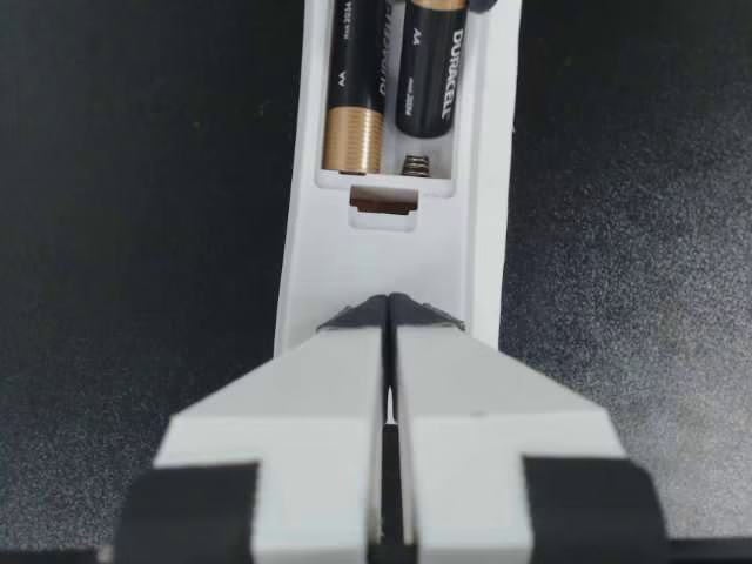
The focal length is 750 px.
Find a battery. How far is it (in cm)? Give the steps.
Pixel: (435, 22)
Edges: (401, 64), (458, 70)
Size in pixels = √((458 − 401)² + (70 − 64)²) = 57 px
Actual size ≈ 1.3 cm
Distance from the camera = focal length × actual size ÷ size in pixels = 750 × 1.3 ÷ 57 = 17.1 cm
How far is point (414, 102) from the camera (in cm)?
16.9
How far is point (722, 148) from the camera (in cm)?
19.3
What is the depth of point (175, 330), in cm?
18.6
